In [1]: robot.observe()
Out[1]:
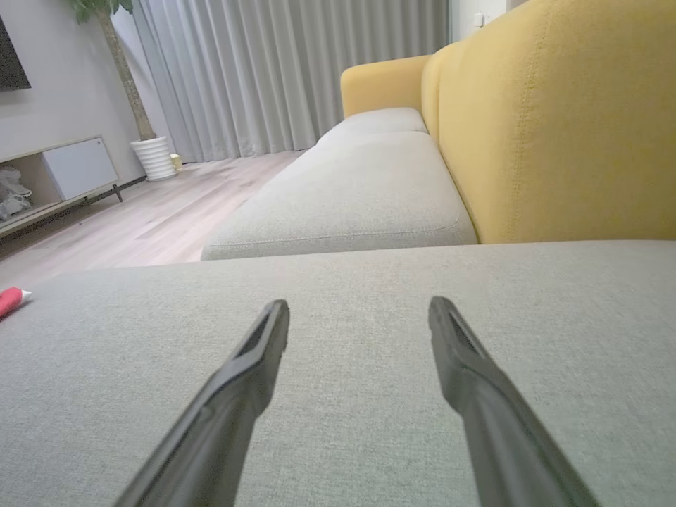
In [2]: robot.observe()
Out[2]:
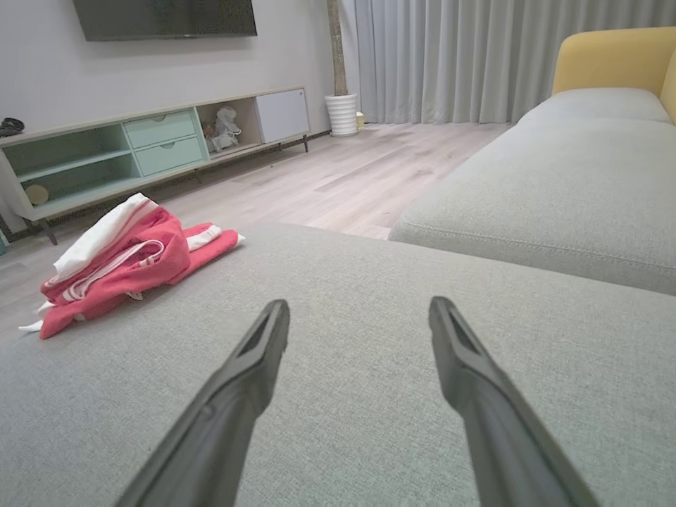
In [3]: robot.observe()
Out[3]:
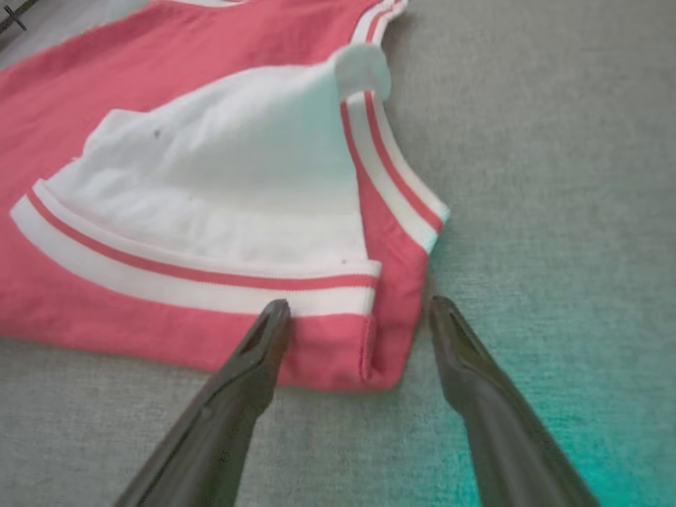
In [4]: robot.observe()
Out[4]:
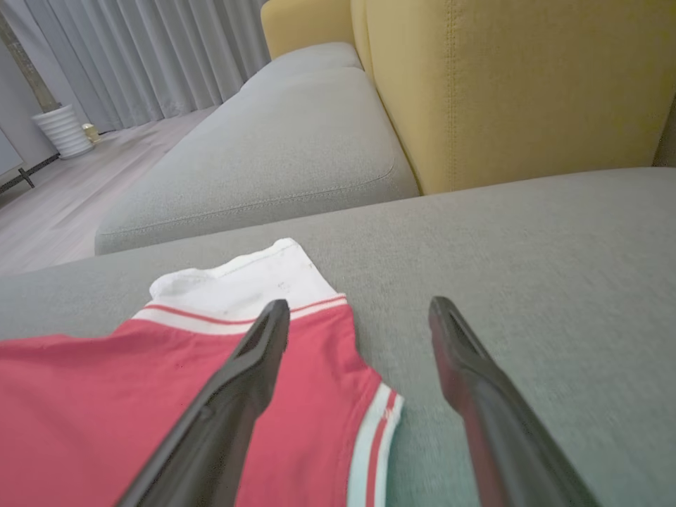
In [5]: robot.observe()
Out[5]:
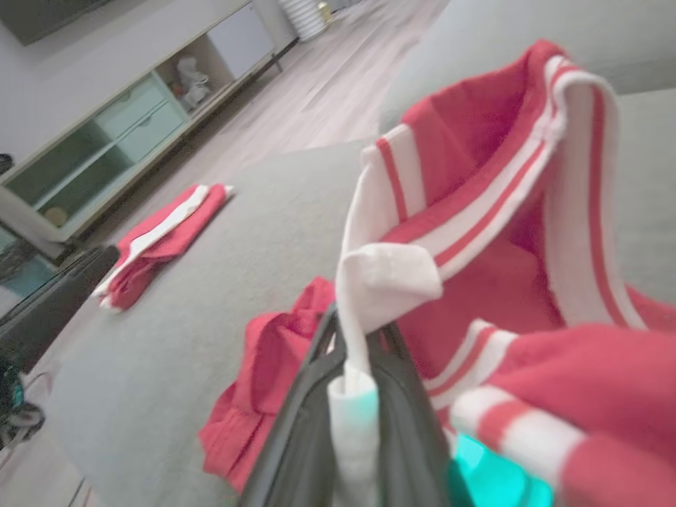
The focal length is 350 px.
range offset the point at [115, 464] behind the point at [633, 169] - 6.9 centimetres.
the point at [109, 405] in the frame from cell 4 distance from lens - 20.2 centimetres.
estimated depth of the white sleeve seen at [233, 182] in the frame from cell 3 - 12.3 centimetres.
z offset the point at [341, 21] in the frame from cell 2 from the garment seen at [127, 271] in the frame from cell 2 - 327.6 centimetres.
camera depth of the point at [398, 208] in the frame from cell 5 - 10.8 centimetres.
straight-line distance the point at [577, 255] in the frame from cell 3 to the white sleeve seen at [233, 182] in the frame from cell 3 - 11.1 centimetres.
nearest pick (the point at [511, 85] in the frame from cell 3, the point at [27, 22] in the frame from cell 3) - The point at [511, 85] in the frame from cell 3.
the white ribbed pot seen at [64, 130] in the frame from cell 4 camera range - 296.0 centimetres.
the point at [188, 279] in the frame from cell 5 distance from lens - 40.6 centimetres.
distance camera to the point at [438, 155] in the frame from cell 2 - 250.4 centimetres.
